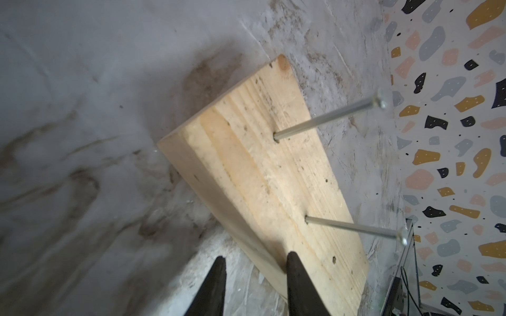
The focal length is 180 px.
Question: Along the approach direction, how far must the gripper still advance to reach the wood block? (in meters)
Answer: 0.011 m

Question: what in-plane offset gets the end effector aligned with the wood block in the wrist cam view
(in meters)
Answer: 0.006 m right, 0.042 m up

